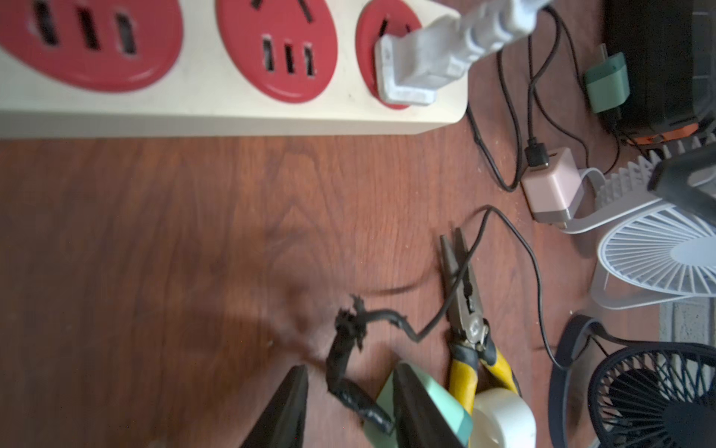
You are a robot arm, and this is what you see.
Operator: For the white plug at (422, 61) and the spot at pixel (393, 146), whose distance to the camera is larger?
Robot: The spot at pixel (393, 146) is more distant.
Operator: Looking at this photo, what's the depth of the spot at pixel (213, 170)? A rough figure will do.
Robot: Roughly 9 cm.
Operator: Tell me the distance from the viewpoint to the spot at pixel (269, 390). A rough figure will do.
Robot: It's about 10 cm away.
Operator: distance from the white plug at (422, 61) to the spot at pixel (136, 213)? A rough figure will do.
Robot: About 10 cm apart.
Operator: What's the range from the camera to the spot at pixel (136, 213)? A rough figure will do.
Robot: 8 cm.
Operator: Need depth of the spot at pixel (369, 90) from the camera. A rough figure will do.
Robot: Around 10 cm.
